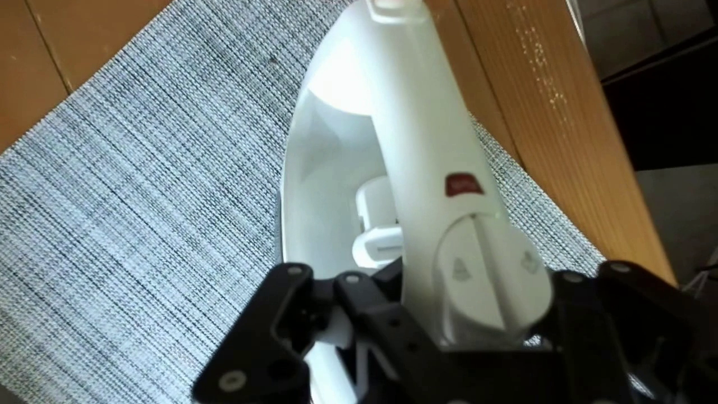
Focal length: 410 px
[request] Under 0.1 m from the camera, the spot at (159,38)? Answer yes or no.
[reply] no
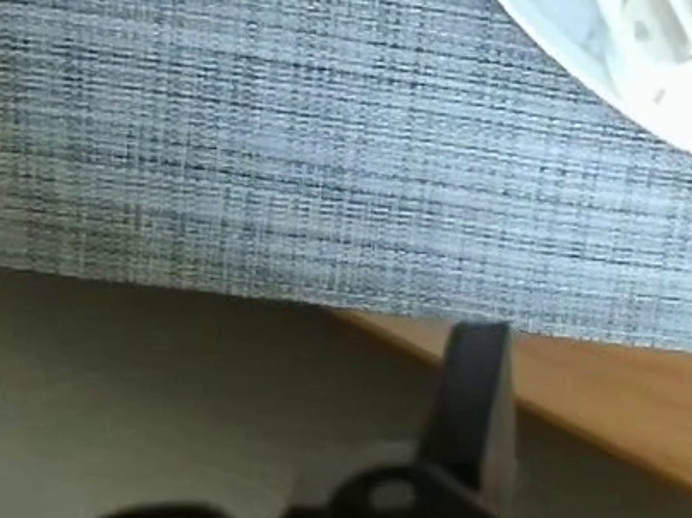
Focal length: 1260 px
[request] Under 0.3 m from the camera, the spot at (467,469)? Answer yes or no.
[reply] yes
